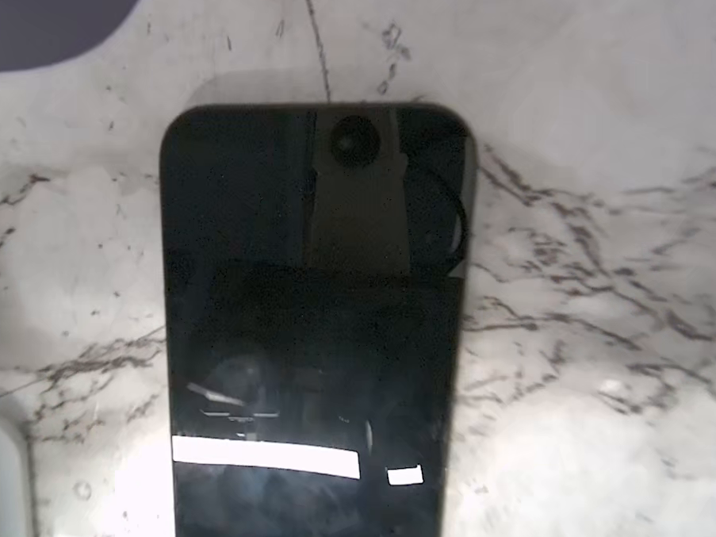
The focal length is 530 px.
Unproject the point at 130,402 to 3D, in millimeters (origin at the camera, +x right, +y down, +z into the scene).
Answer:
(-64, 35, 139)

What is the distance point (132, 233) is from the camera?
0.131 metres

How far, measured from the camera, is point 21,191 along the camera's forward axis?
0.418ft

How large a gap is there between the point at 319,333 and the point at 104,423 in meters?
0.069

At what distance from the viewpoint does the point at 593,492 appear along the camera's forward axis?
146 millimetres

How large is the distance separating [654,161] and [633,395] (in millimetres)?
51

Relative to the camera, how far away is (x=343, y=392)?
0.130m

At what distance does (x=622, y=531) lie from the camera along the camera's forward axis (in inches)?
5.83

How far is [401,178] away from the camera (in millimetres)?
120

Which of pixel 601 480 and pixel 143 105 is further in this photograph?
pixel 601 480

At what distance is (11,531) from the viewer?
13.7 cm

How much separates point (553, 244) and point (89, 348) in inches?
4.75

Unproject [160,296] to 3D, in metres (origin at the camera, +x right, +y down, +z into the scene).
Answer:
(-0.053, 0.007, 0.134)

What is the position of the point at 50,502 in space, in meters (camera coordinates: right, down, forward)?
(-0.093, 0.066, 0.144)

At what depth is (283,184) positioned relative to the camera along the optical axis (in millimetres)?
120

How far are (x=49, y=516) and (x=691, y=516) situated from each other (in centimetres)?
17.5

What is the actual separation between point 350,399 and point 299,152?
56 millimetres

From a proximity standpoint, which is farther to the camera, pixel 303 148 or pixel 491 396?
pixel 491 396

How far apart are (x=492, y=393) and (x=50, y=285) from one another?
0.119 metres

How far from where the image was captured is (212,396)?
0.425 ft

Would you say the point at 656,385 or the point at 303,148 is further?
the point at 656,385
